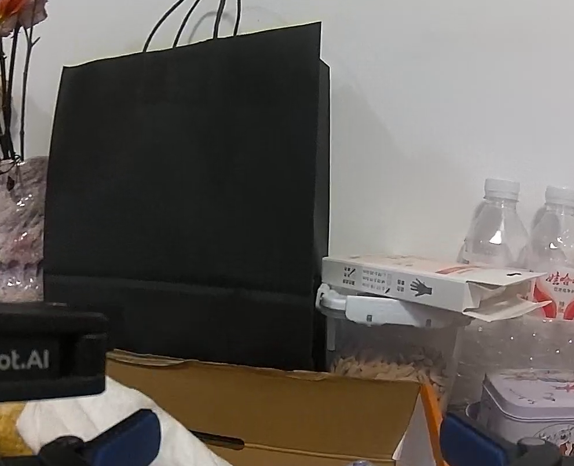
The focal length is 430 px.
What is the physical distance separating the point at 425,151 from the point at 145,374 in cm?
32.2

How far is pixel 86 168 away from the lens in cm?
34.4

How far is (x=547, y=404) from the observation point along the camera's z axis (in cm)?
25.2

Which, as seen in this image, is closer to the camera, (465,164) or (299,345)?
(299,345)

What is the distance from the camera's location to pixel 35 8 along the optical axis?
29.2 cm

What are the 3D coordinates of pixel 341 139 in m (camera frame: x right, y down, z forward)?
(0.052, -0.092, 0.411)

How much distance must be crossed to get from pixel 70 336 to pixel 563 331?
0.383 meters

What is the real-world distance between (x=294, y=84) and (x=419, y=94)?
0.159 m

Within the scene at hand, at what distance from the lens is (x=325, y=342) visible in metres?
0.318

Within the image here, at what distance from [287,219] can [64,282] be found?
0.213 m

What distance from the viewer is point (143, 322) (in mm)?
333

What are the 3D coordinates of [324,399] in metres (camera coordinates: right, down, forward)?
(0.027, 0.119, 0.292)

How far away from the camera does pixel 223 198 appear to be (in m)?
0.315

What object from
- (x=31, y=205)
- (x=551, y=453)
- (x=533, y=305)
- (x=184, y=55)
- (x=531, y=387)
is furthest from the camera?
(x=31, y=205)

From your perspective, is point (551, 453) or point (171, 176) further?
point (171, 176)

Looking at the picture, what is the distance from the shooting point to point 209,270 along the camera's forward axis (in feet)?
1.050

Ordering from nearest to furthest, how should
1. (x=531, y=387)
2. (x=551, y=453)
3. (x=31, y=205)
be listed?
1. (x=551, y=453)
2. (x=531, y=387)
3. (x=31, y=205)

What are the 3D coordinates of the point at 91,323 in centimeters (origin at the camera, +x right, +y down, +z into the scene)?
(-5.4, 2.3, 10.7)

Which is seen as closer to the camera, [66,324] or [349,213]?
[66,324]

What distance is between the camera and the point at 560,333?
1.064 ft

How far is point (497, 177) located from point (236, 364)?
29.6cm

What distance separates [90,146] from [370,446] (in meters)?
0.338

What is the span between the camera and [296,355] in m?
0.305
